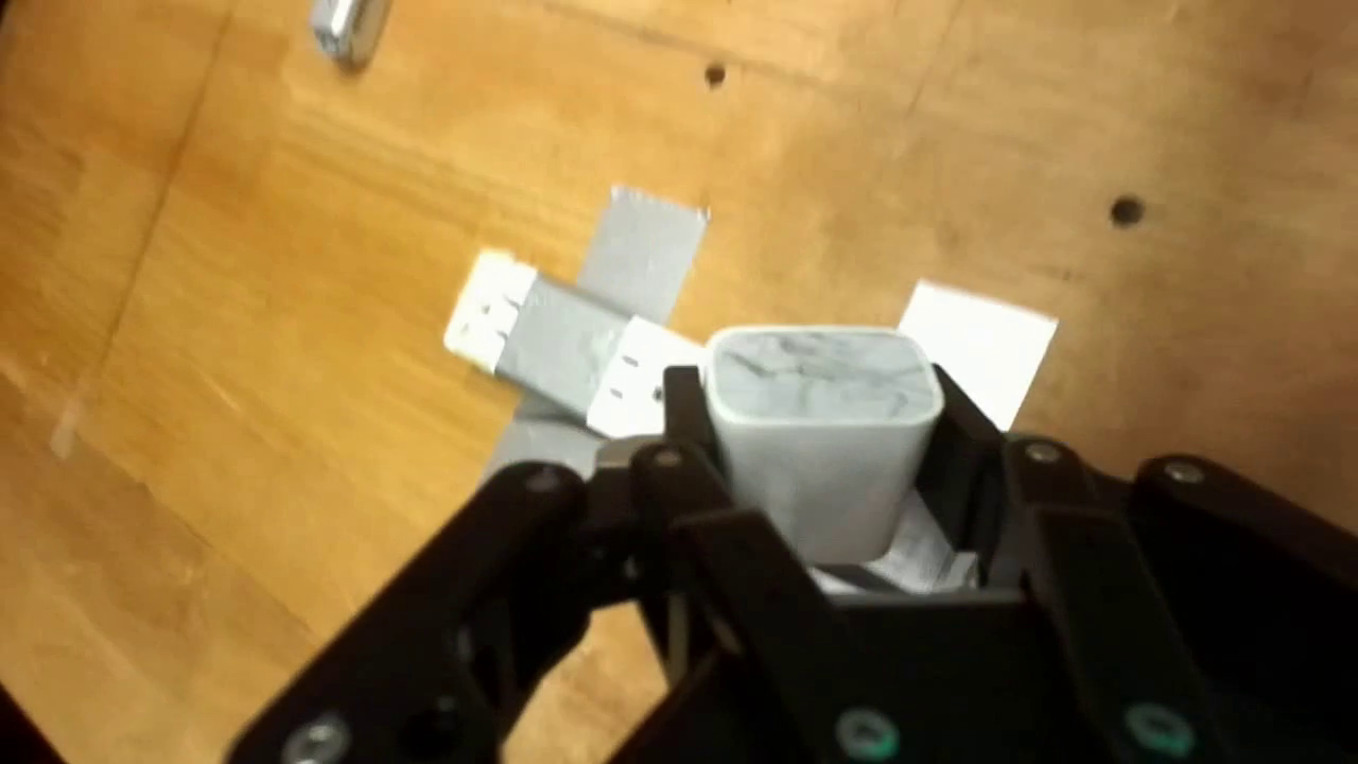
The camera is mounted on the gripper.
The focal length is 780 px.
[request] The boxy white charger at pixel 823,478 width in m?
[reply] 0.038 meters
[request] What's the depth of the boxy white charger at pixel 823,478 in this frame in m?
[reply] 0.147 meters
